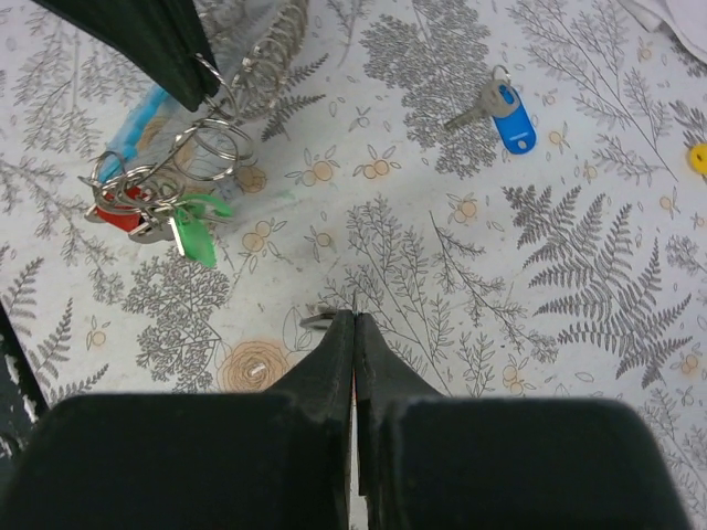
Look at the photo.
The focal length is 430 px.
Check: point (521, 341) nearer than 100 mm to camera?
no

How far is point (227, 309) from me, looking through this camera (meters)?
~0.250 m

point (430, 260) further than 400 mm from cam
no

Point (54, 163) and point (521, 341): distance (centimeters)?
~29.7 cm

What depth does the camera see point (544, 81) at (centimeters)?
~28.7 cm

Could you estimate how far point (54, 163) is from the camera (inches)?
~9.8 in

